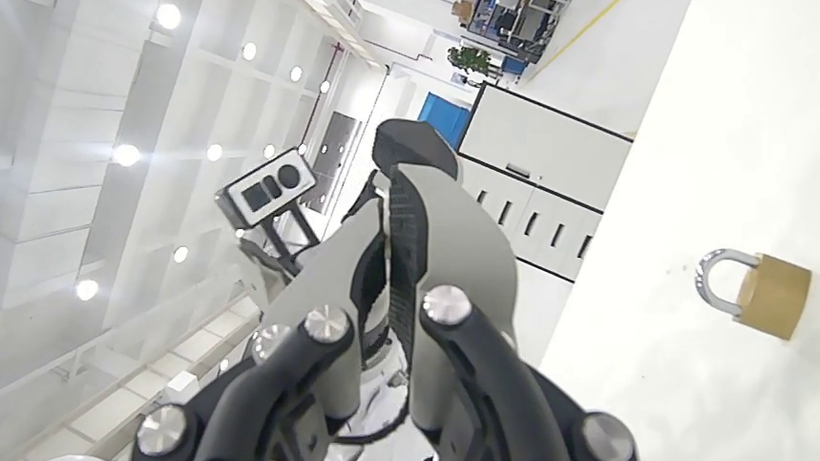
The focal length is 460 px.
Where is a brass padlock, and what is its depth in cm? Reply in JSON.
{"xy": [772, 296], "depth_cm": 25.8}
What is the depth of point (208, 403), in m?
0.08
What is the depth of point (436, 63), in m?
6.26
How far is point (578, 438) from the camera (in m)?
0.07
